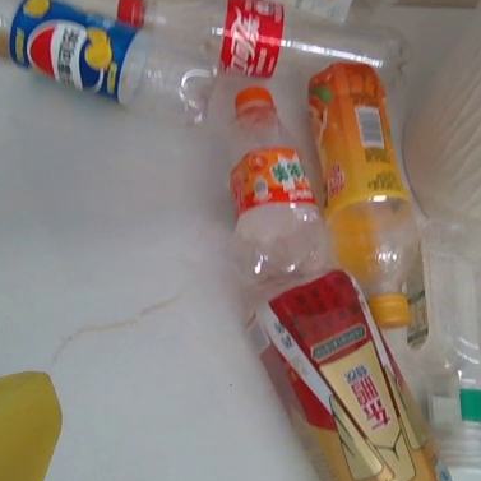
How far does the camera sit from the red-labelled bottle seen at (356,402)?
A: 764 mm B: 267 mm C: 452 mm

B

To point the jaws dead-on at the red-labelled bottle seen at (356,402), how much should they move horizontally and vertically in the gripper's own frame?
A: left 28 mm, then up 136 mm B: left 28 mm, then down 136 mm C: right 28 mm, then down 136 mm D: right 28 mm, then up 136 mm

C

